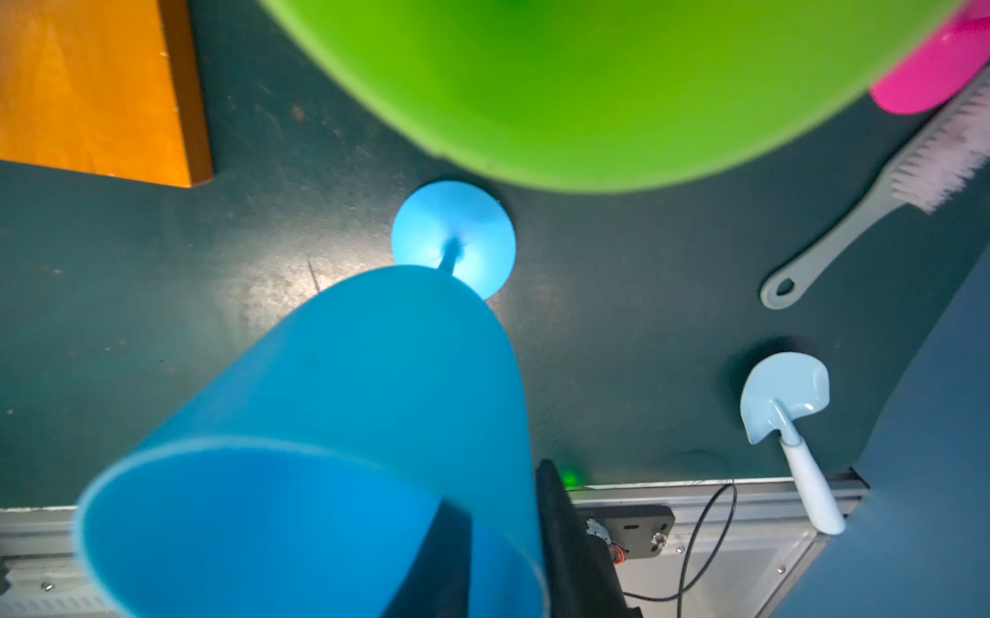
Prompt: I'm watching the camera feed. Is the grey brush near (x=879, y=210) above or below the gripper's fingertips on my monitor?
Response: above

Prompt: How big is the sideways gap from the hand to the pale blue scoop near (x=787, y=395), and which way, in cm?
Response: 24.2 to the right

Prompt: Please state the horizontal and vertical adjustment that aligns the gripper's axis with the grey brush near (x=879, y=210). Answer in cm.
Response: 25.1 to the right; 2.9 up

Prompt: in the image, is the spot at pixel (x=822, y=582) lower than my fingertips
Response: yes

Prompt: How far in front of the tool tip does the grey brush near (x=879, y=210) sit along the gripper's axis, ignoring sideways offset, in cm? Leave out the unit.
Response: 16.5

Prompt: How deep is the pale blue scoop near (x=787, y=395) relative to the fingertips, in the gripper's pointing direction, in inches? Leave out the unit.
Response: 6.4

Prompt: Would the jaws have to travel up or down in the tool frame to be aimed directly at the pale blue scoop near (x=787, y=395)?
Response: down

